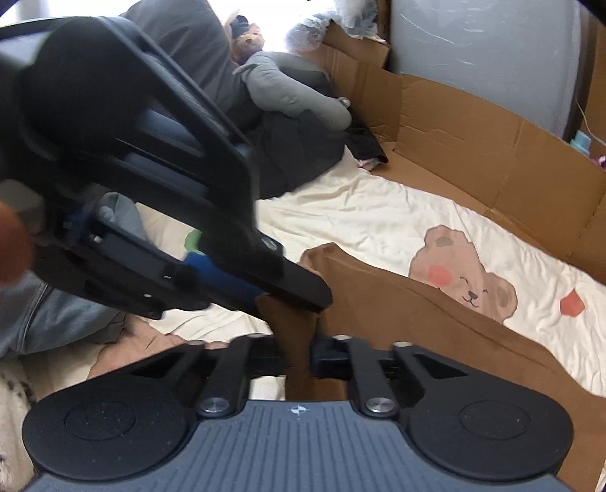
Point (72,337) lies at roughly 28.4 centimeters from the camera.
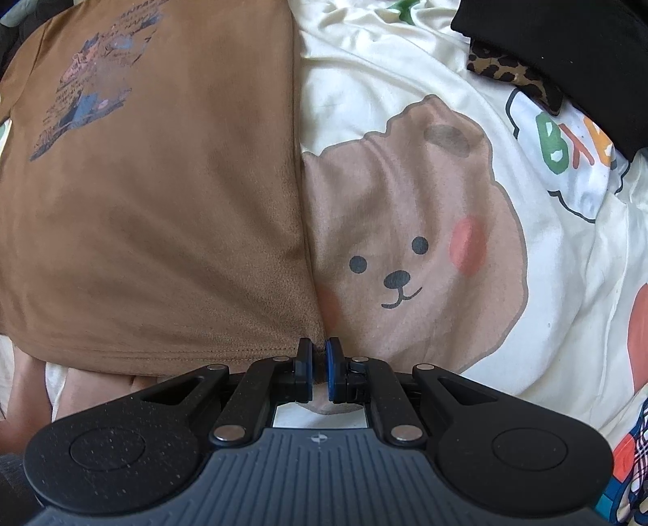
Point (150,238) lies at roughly 17.7 centimeters from the camera.
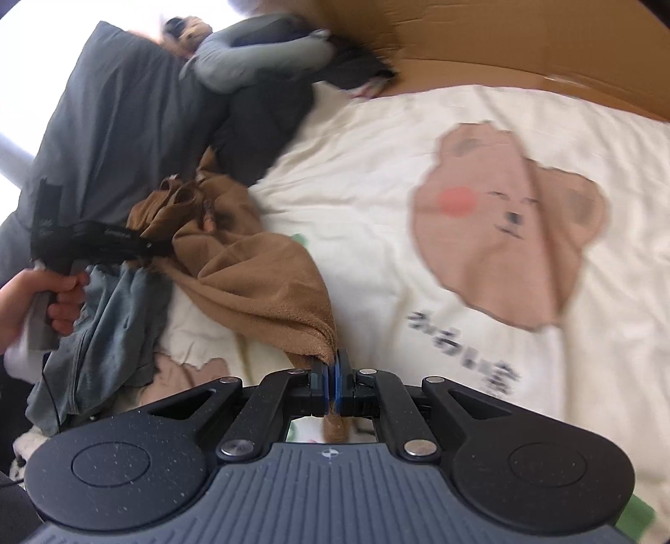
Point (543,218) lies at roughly 21.7 centimeters from the camera.
